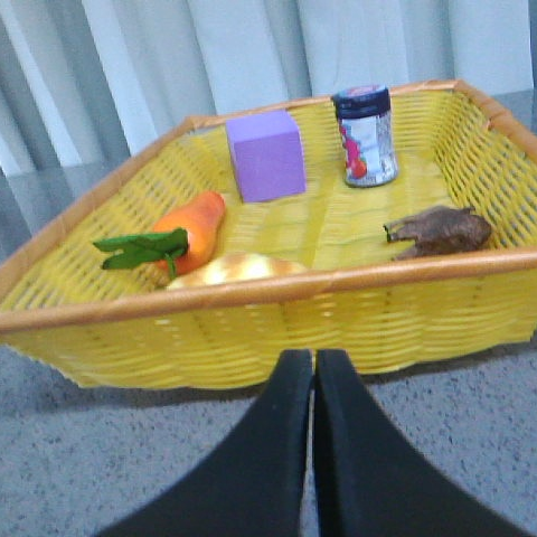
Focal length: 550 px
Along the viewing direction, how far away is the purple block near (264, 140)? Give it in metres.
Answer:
0.46 metres
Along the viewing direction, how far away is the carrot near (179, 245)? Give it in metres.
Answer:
0.36 metres
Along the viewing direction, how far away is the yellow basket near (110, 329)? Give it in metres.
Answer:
0.23 metres
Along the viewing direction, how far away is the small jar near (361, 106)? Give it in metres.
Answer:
0.45 metres
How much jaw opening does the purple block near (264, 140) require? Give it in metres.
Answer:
0.06 metres
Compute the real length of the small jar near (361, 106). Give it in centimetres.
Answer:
8 centimetres
